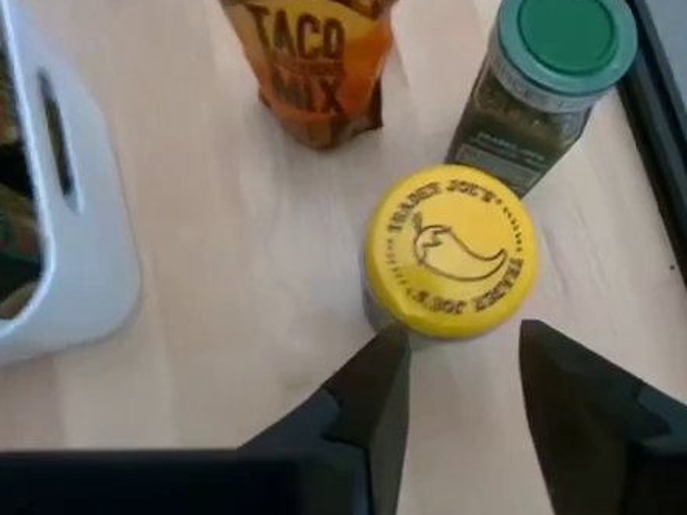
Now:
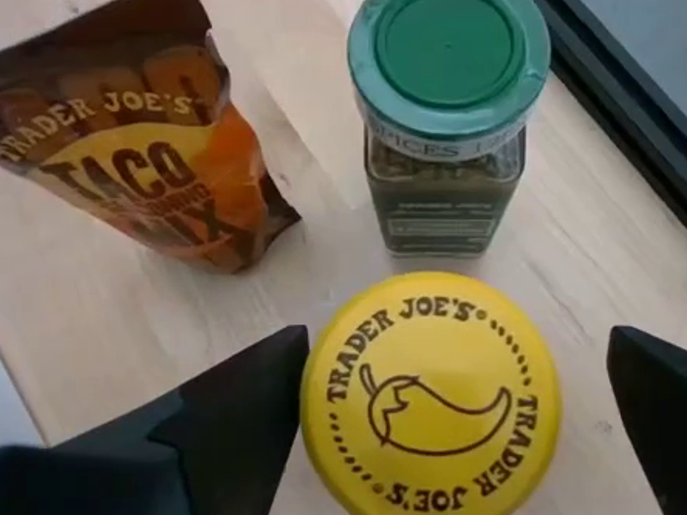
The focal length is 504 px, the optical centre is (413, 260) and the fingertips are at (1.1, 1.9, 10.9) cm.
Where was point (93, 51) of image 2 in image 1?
out of view
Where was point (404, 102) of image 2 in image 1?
[525, 52]
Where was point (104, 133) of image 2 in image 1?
out of view
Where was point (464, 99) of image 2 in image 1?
[565, 67]
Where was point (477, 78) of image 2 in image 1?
[578, 56]
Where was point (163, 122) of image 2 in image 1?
[346, 6]
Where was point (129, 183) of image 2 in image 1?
[298, 40]
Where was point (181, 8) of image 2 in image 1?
out of view
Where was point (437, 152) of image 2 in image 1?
[533, 98]
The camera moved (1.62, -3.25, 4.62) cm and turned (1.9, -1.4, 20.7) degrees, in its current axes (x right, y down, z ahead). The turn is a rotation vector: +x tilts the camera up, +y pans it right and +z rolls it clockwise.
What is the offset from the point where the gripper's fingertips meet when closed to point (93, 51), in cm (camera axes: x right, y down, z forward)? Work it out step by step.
Same point in image 1: out of view, so can't triangulate
Depth ~ 10.1 cm
Right of the camera = (x - centre x) * depth / focal length = (93 - 413) * 10.1 / 504 = -6.4 cm
Down from the camera = (y - centre y) * depth / focal length = (51 - 260) * 10.1 / 504 = -4.2 cm
From the fingertips = (right, down, depth) - fingertips = (-6.4, -4.2, 10.1) - (1.1, 1.9, 10.9) = (-7.5, -6.1, -0.8) cm
Is that point where the fingertips would close? no
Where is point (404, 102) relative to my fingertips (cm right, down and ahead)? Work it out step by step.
Same point in image 1: (525, 52)
Lens distortion: small
With the camera's turn undone = (525, 52) rotated by (-1.9, 1.4, -20.7) degrees = (459, 42)
Disparity in y = 42 - 102 = -60 px
Pixels from centre = 42 - 260 = -218 px
Depth = (focal length * move down - pixels from centre * move ahead) / disparity = (504 * (-3.25) - (-218) * 4.62) / (-60) = (-1638 - (-1007.16)) / (-60) = -630.84 / (-60) = 10.5 cm
Right of the camera = (x - centre x) * depth / focal length = (404 - 413) * 10.5 / 504 = -0.2 cm
Down from the camera = (y - centre y) * depth / focal length = (102 - 260) * 10.5 / 504 = -3.3 cm
From the fingertips = (right, down, depth) - fingertips = (-0.2, -3.3, 10.5) - (1.1, 1.9, 10.9) = (-1.3, -5.2, -0.4) cm
Is that point where the fingertips would close? no
